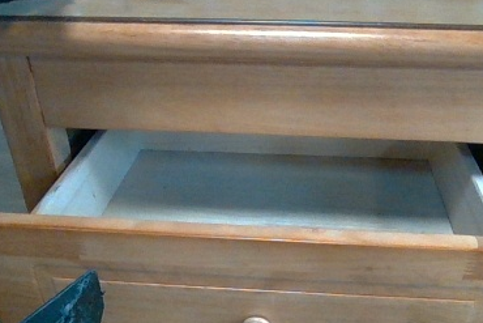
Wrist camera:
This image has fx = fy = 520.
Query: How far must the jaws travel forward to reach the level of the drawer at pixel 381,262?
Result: 6.4 inches
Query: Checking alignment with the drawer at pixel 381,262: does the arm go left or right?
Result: right
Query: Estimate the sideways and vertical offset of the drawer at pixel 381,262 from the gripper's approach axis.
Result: right: 2.4 inches, down: 5.2 inches
